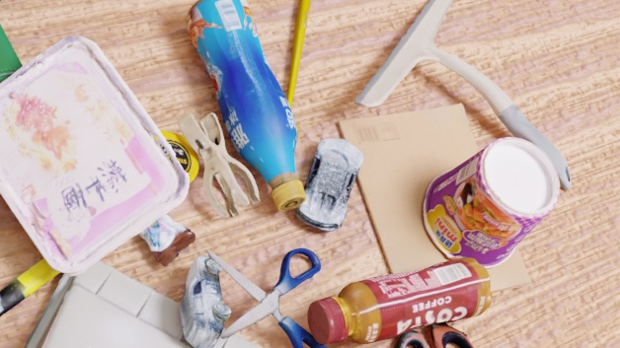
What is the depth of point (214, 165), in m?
0.817
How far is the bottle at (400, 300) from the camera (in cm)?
82.2
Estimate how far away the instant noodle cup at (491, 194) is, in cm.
87.7
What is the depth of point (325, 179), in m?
0.861
